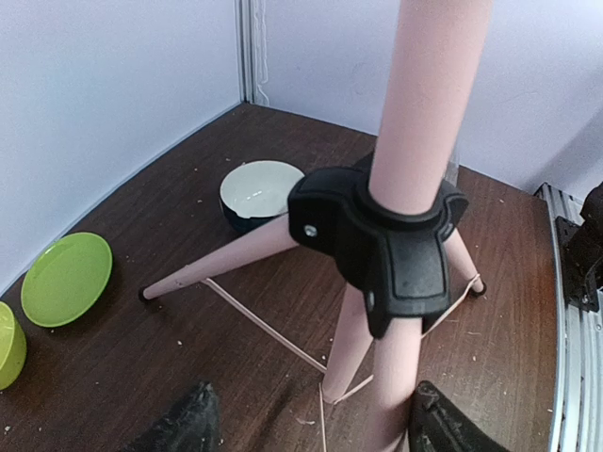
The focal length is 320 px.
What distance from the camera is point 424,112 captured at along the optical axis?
0.073 meters

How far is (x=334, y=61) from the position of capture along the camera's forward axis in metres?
0.610

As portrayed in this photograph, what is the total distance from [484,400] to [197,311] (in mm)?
327

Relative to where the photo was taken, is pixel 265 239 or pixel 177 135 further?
pixel 177 135

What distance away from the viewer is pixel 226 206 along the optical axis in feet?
1.175

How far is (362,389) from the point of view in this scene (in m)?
0.281

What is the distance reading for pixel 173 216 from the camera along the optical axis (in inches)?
17.02

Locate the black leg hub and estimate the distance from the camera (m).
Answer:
(377,234), 0.094 m

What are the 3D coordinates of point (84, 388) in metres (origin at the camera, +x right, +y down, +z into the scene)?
(-0.240, 0.163, 0.252)

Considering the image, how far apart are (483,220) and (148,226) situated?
51.1 cm

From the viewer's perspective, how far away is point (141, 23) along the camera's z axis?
40.1 cm

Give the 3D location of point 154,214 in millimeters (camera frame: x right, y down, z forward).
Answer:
(-232, -32, 434)

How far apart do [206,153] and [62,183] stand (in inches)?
10.40

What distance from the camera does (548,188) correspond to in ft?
1.757

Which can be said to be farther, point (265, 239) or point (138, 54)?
point (138, 54)

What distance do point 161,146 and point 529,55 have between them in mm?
717

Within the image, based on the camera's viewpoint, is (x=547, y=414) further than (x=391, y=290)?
Yes

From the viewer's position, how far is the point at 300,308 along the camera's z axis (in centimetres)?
34.2
